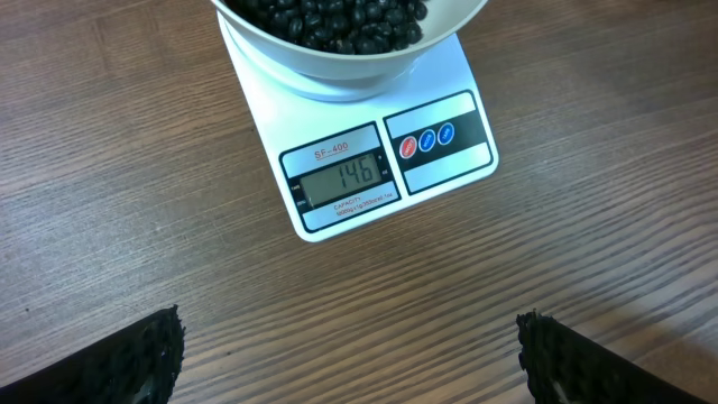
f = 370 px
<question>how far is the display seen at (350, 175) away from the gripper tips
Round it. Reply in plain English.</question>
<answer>The separation between the fingertips and the display seen at (350, 175) measures 15 cm.</answer>
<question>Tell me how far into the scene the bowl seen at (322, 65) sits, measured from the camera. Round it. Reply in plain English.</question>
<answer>The bowl seen at (322, 65) appears at a camera distance of 17 cm.</answer>
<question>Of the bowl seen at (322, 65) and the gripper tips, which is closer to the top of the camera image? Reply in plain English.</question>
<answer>The bowl seen at (322, 65) is nearer the top of the camera image than the gripper tips.</answer>
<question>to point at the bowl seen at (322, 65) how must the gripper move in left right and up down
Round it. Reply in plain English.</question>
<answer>In its own frame, the gripper should go toward the bowl seen at (322, 65) by 2 cm to the left and 5 cm up.</answer>
